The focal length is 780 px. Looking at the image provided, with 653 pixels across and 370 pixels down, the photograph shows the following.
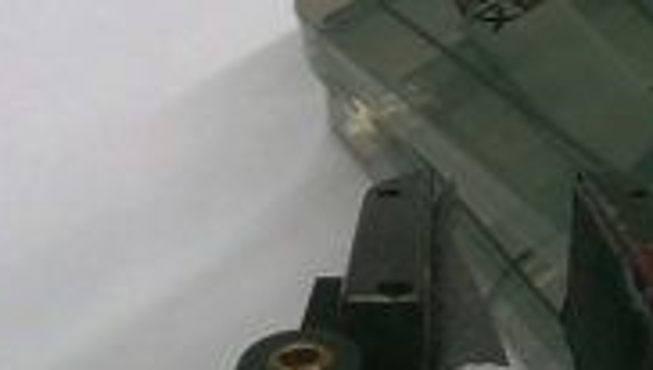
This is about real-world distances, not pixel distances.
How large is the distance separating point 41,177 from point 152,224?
0.03m

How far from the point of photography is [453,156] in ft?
0.52

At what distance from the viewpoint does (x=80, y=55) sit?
21.1 cm

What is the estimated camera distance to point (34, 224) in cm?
19.3

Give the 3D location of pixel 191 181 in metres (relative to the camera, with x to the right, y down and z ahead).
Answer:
(-0.032, -0.001, 0.197)

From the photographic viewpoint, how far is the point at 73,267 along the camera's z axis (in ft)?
0.62

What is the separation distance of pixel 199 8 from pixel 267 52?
2.3 cm

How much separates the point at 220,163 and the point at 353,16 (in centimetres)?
5.6

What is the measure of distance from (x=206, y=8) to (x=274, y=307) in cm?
8.6

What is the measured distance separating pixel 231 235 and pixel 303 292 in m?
0.02

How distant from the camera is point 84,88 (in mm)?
208

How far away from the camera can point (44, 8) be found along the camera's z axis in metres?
0.22

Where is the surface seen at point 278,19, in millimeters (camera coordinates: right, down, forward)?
(-13, -45, 216)

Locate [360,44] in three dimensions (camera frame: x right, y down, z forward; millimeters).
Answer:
(7, -29, 162)

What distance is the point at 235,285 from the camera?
0.611 ft

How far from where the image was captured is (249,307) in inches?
7.25

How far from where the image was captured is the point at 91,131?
0.20 m
